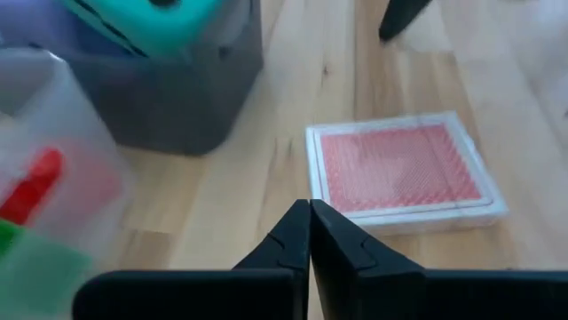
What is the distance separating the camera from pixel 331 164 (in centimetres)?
16.0

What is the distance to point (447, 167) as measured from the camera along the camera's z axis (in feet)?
0.50

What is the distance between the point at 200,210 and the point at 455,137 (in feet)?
0.51

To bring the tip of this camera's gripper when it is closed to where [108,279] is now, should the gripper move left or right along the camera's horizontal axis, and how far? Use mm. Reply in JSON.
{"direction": "left", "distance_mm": 32}

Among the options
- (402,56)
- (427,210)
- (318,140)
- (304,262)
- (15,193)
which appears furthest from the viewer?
(402,56)

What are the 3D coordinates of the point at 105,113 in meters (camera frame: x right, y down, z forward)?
(-0.109, -0.030, 0.172)

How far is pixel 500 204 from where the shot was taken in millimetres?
137

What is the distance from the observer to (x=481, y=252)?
143 millimetres

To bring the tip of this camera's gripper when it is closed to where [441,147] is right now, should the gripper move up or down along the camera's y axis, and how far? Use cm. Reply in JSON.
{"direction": "up", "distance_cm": 2.8}

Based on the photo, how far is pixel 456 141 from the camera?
161mm

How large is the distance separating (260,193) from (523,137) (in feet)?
0.56

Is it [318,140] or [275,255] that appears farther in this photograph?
[318,140]

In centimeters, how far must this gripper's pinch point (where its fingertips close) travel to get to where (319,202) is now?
0.7

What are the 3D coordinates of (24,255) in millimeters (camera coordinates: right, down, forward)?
(-110, 39, 120)

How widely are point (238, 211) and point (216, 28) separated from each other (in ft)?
0.34

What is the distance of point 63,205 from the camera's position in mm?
132

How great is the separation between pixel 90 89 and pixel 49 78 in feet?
0.06

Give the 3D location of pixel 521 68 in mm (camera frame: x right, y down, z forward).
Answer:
(178, -72, 215)

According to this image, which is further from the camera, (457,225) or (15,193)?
(457,225)

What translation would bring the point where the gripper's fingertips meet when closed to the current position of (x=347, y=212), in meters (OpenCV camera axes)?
(0.021, 0.006, 0.034)

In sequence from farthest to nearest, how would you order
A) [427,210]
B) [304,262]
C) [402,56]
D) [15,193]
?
[402,56] > [427,210] > [15,193] > [304,262]

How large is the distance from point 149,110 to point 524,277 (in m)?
0.17

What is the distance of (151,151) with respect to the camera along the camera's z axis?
203 mm

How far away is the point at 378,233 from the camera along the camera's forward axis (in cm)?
15.3

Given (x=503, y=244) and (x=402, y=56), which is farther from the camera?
(x=402, y=56)

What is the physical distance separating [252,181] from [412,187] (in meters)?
0.09

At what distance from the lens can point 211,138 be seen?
0.19 meters
